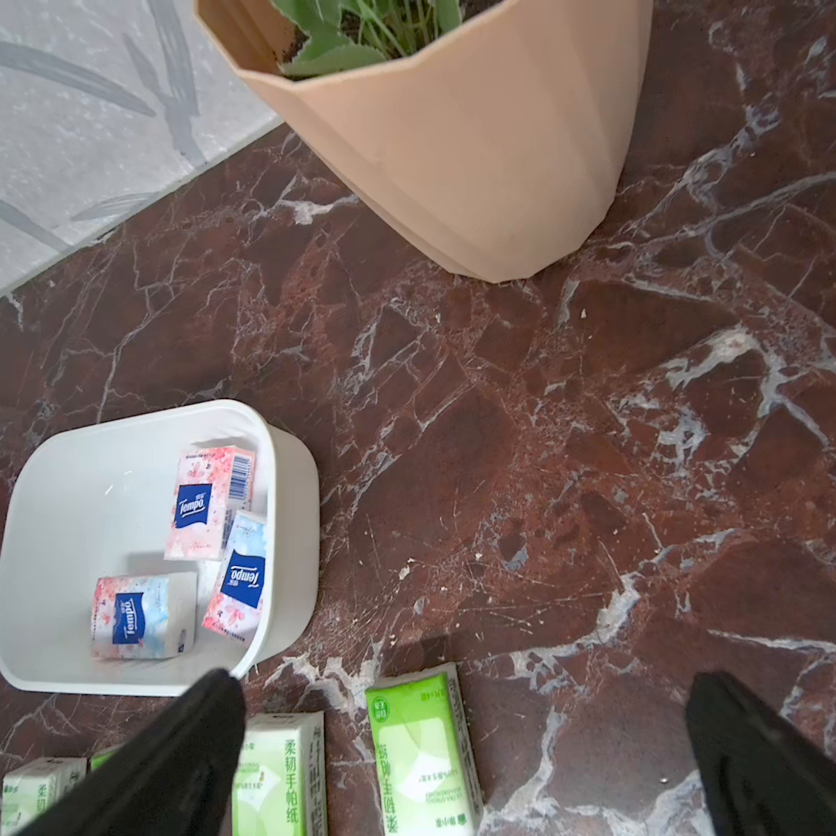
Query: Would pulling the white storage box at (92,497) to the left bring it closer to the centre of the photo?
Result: no
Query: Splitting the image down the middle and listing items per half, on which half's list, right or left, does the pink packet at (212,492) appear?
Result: left
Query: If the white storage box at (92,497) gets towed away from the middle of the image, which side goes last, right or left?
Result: right
